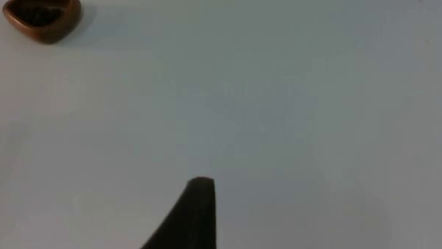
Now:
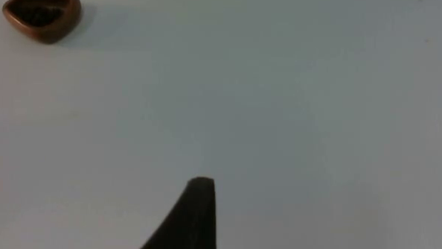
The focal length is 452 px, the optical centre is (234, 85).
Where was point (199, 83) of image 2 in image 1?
[199, 84]
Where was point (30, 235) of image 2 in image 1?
[30, 235]
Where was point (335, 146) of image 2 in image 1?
[335, 146]
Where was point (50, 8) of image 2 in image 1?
[50, 8]
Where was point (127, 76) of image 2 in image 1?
[127, 76]
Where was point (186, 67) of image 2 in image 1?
[186, 67]
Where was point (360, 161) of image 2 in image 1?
[360, 161]
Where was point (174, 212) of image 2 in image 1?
on the gripper
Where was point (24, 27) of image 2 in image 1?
[24, 28]
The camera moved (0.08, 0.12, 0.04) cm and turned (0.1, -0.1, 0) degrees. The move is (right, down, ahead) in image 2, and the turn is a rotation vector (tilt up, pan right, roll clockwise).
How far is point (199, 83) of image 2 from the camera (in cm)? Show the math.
In image 1: (199, 84)
Lens distortion: small
With the camera's turn undone = (199, 84) rotated by (-0.1, 0.1, 0) degrees = (200, 85)
Parallax in y = 85 − 83 = 2 px, too small to triangulate
Depth by eye ≈ 49.9 cm
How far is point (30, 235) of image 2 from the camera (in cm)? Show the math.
In image 1: (30, 235)
Lens distortion: small
With the camera's turn undone = (30, 235) rotated by (-0.1, 0.1, 0) degrees = (31, 236)
Parallax in x = 31 − 30 = 1 px, too small to triangulate
Depth by eye ≈ 39.2 cm
